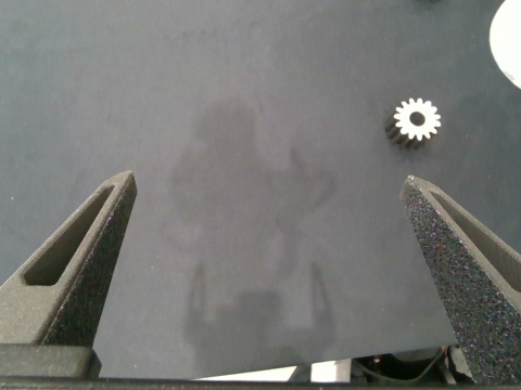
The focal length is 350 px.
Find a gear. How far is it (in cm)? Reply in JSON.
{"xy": [415, 124], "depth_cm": 33.4}
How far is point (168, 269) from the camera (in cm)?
32.7
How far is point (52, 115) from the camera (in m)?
0.364
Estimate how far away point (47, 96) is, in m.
0.369
